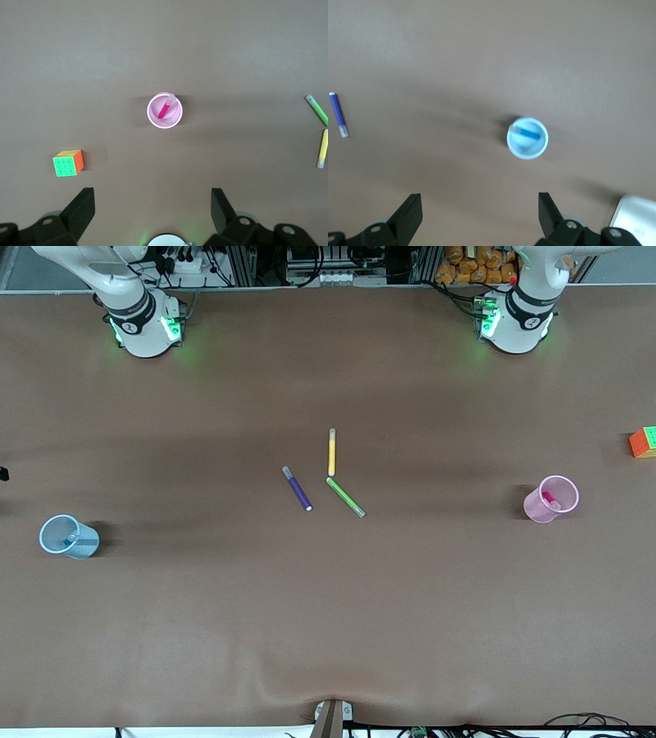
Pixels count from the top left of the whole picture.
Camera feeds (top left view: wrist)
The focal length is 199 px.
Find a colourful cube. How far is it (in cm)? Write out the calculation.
Position in the image: (68, 162)
Opposite edges: (66, 150), (70, 176)
Size in pixels = √((70 - 66)² + (176 - 150)²) = 26 px
True size ≈ 8.1 cm
Depth = focal length × true size / size in pixels = 199 × 8.1 / 26 = 62.0 cm
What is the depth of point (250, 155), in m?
0.640
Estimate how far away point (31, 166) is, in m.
0.629
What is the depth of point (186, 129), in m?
0.615
